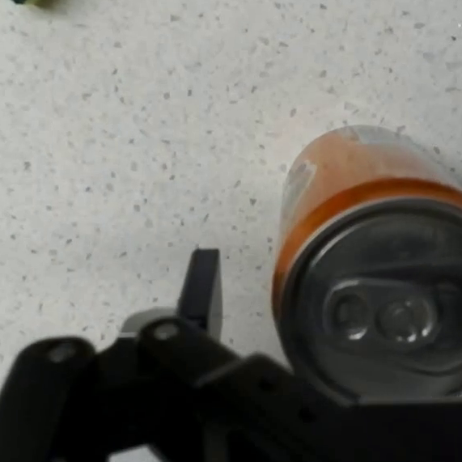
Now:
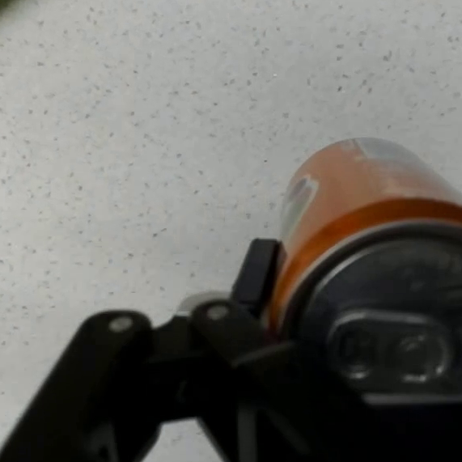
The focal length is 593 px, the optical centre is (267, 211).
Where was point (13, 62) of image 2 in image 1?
[135, 23]
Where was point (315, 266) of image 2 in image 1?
moved
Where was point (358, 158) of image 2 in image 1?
moved
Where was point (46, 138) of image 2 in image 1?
[195, 133]
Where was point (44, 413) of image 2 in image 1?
on the gripper
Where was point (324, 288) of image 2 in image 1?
moved
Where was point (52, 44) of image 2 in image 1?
out of view
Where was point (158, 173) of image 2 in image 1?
hidden
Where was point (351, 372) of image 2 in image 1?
on the gripper
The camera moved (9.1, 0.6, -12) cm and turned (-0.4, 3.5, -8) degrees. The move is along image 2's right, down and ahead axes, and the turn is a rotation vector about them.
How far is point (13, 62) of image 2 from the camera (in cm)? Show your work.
Same point in image 1: (135, 23)
Lens distortion: small
With the camera's turn undone = (135, 23) rotated by (0.4, -3.5, 8) degrees = (125, -4)
Parallax in x = 125 − 13 = 112 px
Pixels from centre = 125 − 267 = -142 px
Depth = (focal length × move right − pixels from centre × move ahead) / parallax = (593 × 9.1 − (-142) × (-12)) / 112 = (5396.3 − 1704) / 112 = 3692.3 / 112 = 33.0 cm
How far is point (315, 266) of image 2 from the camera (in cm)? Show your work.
Same point in image 1: it moved, so can't triangulate
Depth ≈ 11.1 cm
